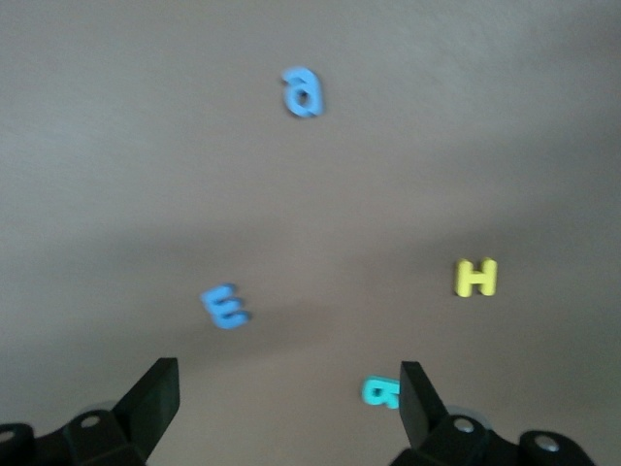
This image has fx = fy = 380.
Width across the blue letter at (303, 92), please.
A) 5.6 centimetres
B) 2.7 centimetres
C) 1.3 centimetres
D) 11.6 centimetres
B

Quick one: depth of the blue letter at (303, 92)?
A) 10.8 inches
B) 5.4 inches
A

